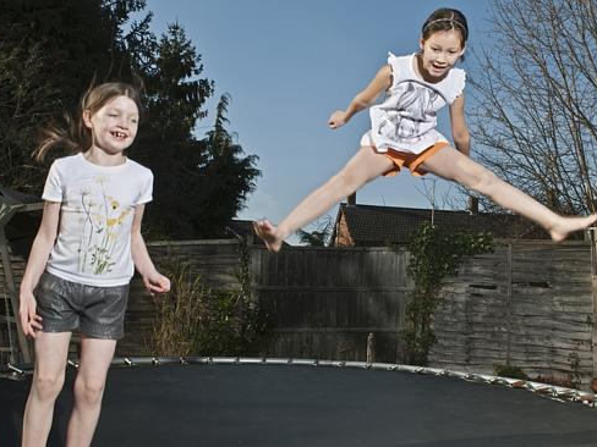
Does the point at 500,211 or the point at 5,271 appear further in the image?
the point at 500,211

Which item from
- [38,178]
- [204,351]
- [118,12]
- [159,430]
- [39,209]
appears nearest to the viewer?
[159,430]

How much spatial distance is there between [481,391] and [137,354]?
4206 mm

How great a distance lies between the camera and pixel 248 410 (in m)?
2.99

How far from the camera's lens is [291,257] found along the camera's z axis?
7625mm

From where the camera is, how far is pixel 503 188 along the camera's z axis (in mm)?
1729

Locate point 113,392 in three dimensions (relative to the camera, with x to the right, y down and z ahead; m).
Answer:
(-0.77, 0.70, 3.28)

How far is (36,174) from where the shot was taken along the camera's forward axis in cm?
812

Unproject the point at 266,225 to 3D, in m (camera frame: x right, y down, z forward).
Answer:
(-0.07, 0.00, 1.69)

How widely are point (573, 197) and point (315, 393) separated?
5.61 meters

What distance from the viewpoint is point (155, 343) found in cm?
696

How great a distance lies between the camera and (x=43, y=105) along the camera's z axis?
336 inches

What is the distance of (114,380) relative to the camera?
3639 mm

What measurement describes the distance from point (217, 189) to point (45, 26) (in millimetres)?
3711

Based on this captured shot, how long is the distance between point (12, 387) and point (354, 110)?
213cm

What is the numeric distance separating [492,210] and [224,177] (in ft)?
16.3

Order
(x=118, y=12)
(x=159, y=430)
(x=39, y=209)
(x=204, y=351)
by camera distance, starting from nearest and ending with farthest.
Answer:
(x=159, y=430) < (x=39, y=209) < (x=204, y=351) < (x=118, y=12)

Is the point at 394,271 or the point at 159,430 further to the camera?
the point at 394,271

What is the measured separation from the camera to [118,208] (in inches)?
69.8

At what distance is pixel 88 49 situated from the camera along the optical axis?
32.6ft

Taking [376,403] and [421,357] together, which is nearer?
[376,403]

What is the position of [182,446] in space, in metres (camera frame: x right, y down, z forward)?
(-0.34, 0.65, 2.33)

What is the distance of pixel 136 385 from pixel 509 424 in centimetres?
161
